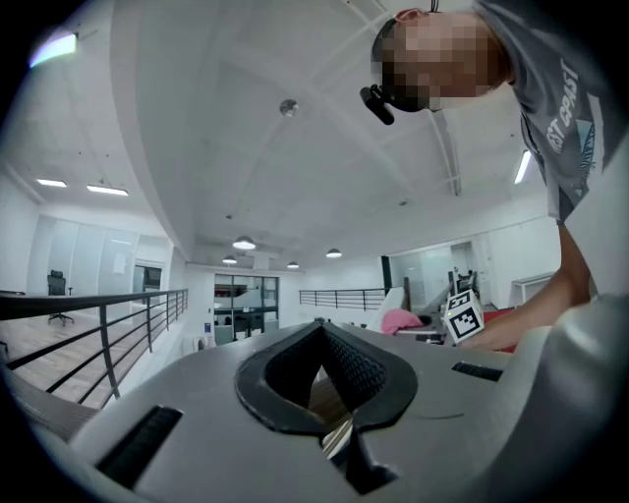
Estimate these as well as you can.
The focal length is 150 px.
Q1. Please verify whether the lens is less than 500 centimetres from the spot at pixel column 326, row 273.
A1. no

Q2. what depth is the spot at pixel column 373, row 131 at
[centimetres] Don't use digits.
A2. two hundred seven centimetres

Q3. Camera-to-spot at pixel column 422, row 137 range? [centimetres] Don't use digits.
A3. two hundred three centimetres

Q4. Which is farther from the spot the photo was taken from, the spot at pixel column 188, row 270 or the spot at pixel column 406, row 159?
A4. the spot at pixel column 188, row 270

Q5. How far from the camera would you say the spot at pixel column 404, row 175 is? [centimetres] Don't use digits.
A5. three hundred one centimetres

